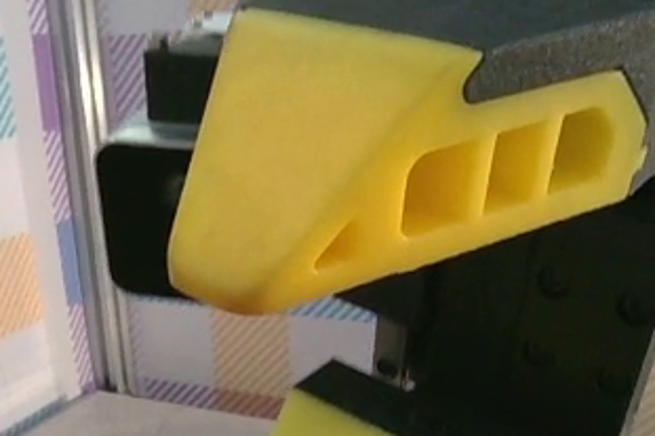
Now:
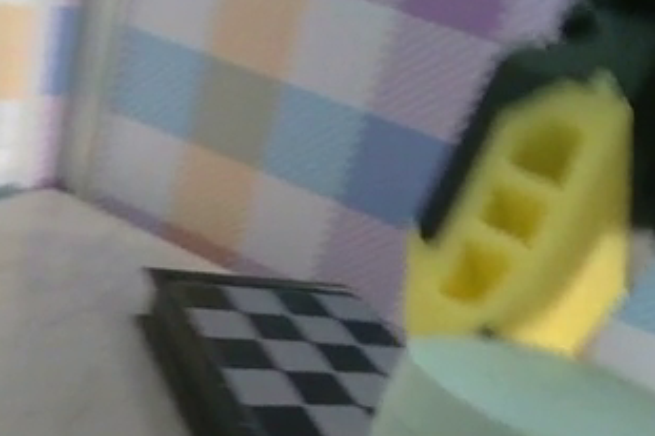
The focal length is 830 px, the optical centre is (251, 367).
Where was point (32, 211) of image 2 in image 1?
[84, 421]
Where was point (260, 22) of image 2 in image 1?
hidden
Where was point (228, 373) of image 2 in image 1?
out of view
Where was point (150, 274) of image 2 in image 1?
out of view
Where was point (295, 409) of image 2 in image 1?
out of view
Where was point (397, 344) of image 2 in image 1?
out of view
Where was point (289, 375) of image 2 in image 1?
out of view
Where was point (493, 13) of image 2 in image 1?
hidden
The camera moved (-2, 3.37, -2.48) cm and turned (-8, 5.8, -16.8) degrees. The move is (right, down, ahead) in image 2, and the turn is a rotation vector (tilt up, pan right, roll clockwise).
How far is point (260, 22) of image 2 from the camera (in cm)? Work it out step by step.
In image 1: hidden, so can't triangulate
Depth by eye ~ 76.6 cm
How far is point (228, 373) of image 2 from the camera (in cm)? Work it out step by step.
In image 1: out of view, so can't triangulate
Depth by eye ~ 51.8 cm
